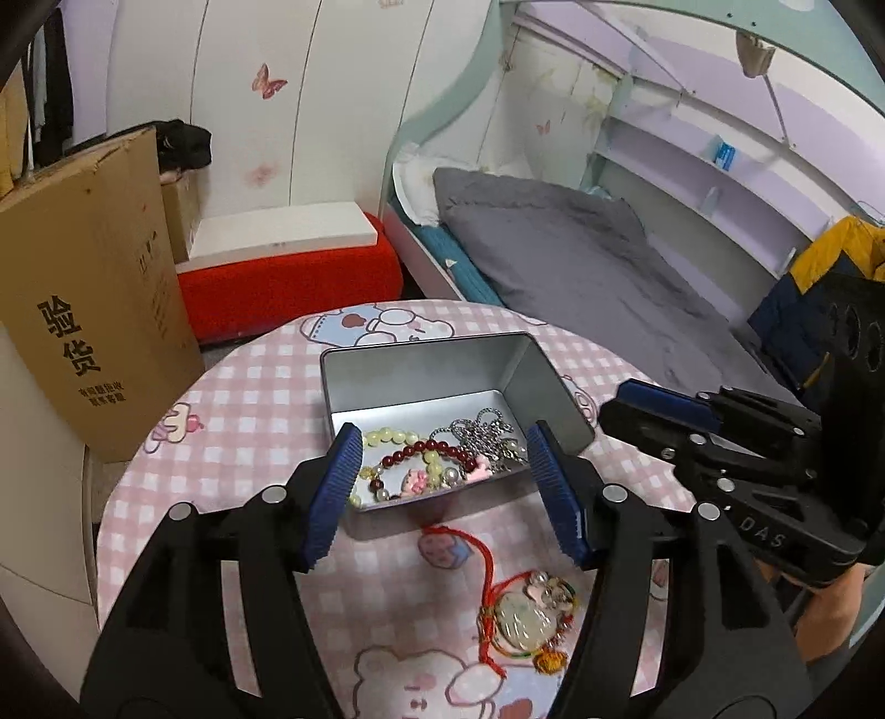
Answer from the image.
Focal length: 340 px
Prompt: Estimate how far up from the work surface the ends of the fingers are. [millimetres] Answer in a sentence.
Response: I'd estimate 96 mm.

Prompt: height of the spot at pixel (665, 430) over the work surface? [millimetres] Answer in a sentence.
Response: It's 123 mm up.

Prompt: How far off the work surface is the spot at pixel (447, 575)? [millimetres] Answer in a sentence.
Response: Its height is 0 mm.

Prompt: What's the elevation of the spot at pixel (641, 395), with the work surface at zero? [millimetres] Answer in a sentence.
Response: It's 109 mm up.

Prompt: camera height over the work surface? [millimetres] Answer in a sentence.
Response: It's 208 mm up.

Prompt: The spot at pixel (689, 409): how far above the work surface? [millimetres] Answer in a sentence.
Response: It's 121 mm up.

